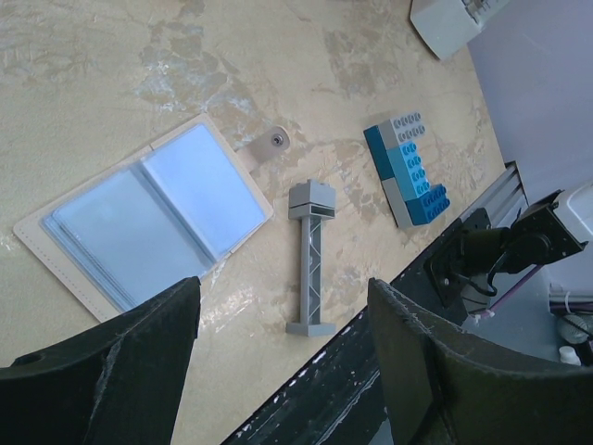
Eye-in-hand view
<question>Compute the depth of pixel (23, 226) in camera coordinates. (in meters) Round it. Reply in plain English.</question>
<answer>In this image, the depth of pixel (23, 226) is roughly 0.21 m.</answer>
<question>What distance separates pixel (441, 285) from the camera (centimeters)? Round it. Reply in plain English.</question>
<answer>The estimated depth of pixel (441, 285) from the camera is 47 cm.</answer>
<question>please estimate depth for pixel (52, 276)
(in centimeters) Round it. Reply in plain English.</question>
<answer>The range from the camera to pixel (52, 276) is 22 cm.</answer>
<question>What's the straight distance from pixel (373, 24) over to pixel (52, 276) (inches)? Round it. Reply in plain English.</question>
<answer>The actual distance between pixel (373, 24) and pixel (52, 276) is close to 18 in.</answer>
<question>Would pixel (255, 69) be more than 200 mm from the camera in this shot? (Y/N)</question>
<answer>Y</answer>
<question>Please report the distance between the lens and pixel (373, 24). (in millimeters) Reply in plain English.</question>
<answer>Pixel (373, 24) sits 471 mm from the camera.</answer>
